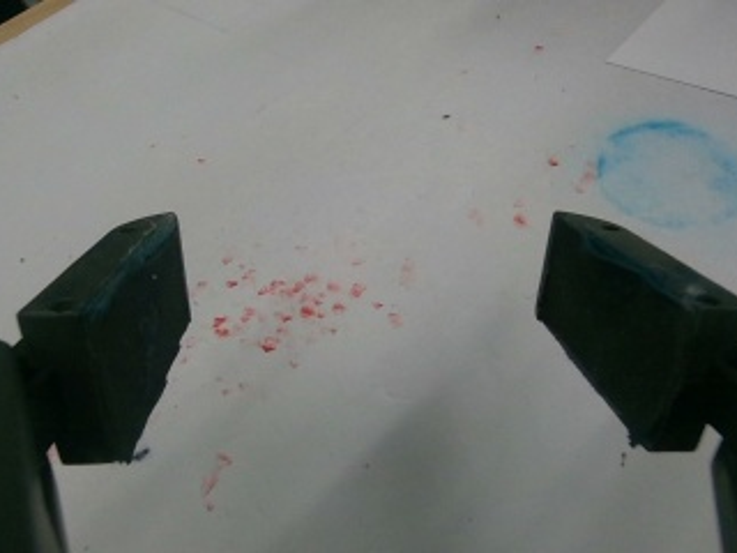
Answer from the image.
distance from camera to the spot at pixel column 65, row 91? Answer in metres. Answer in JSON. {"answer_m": 0.271}
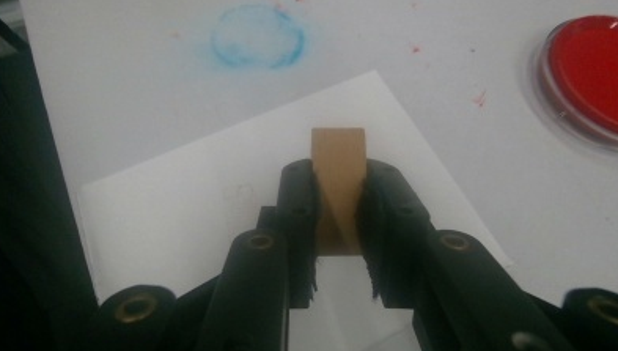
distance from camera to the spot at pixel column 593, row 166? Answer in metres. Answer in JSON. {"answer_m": 0.167}
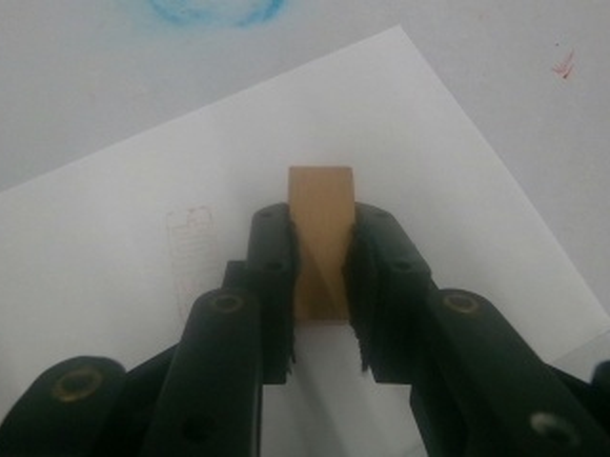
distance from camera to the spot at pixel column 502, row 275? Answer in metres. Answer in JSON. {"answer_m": 0.118}
